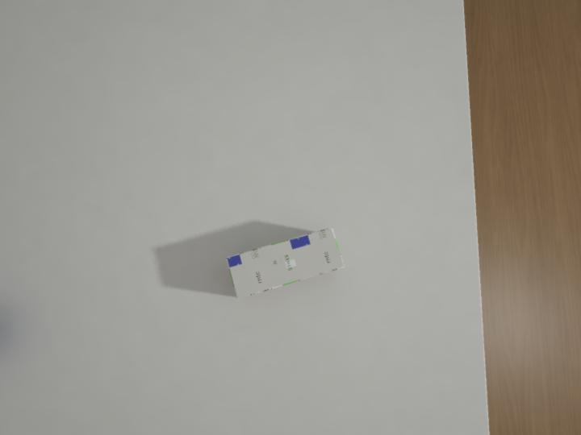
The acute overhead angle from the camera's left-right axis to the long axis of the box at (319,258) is 16°.
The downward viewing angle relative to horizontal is 79°.
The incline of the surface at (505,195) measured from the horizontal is 0°.
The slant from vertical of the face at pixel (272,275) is 90°.
